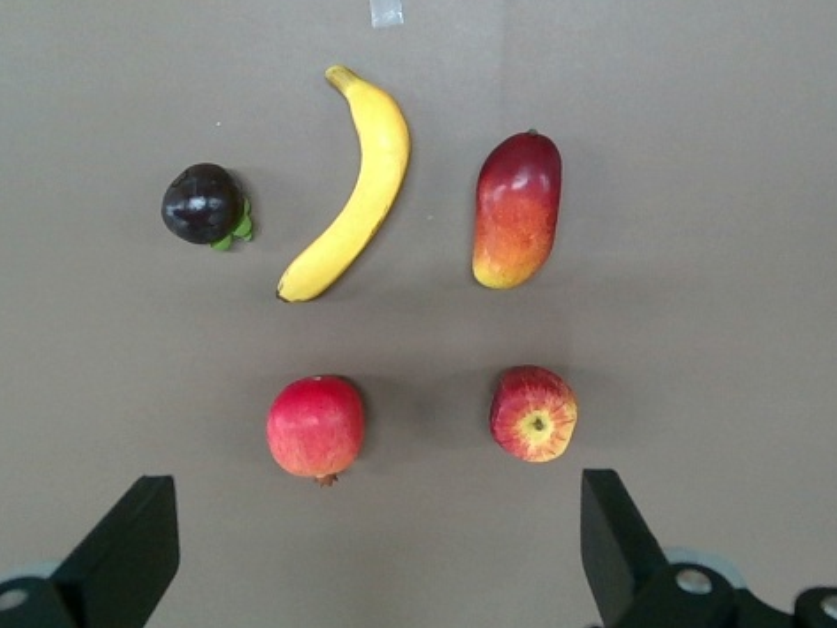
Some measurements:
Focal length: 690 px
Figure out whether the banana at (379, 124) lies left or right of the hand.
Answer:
left
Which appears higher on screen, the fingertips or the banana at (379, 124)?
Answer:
the banana at (379, 124)
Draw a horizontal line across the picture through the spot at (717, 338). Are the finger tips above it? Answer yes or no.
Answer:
no
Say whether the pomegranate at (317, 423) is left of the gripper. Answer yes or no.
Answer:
yes
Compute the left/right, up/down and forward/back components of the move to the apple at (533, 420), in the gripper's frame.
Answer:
9.0 cm to the right; 11.3 cm down; 34.5 cm forward
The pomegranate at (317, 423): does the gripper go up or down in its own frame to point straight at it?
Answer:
down
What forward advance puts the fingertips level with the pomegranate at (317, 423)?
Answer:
about 34.6 cm
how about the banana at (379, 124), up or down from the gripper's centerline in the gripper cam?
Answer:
up
